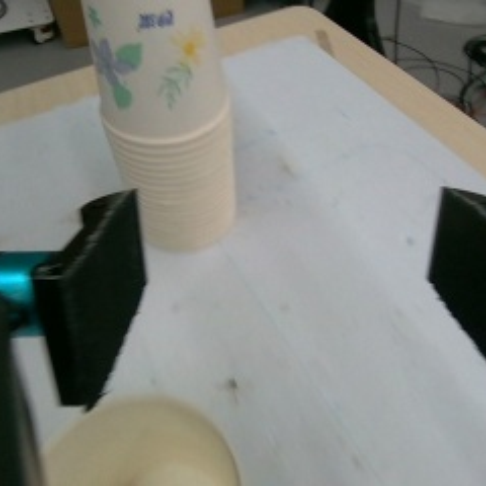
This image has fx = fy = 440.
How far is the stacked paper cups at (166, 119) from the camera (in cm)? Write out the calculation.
Actual span ~ 6.7 cm
Edges: (105, 130), (229, 109)
Span in pixels = sqrt((229 - 105)**2 + (130 - 109)**2) = 126 px
Distance = focal length * actual span / span in pixels = 440 * 6.7 / 126 = 23.4 cm
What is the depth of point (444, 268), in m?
0.113
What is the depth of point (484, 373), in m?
0.245
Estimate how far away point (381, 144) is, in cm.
36.3
